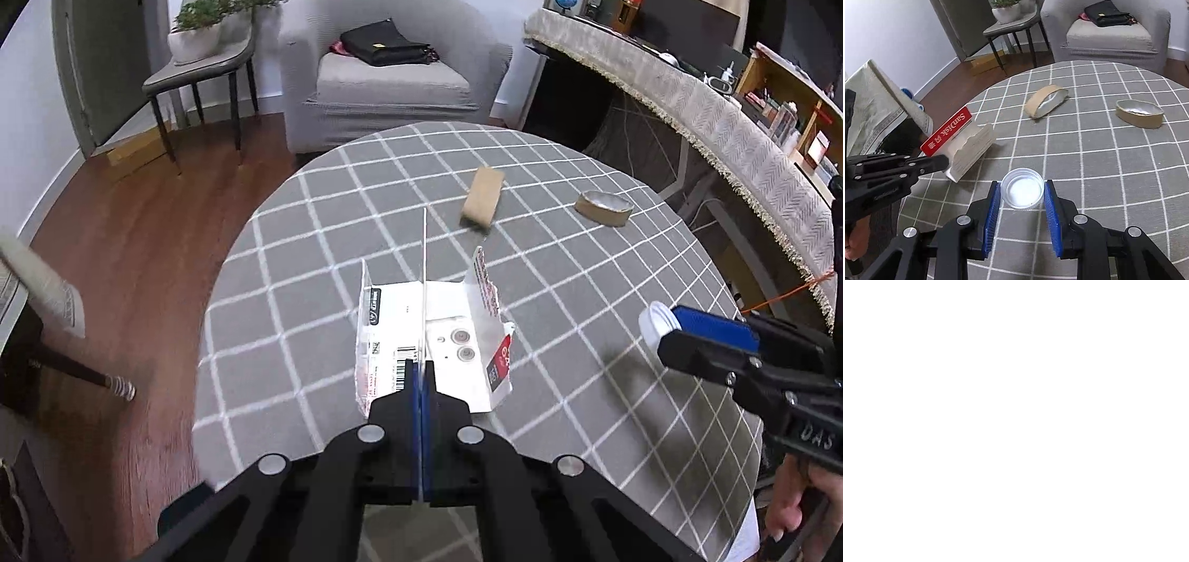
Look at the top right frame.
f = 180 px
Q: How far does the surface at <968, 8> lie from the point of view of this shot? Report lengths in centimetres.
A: 201.8 centimetres
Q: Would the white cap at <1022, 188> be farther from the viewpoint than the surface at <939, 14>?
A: No
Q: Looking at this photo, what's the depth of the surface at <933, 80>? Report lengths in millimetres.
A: 1977 millimetres
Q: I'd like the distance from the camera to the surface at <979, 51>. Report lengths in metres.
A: 2.318 metres
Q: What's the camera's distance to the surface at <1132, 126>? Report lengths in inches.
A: 7.5 inches
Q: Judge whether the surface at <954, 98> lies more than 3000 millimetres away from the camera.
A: No
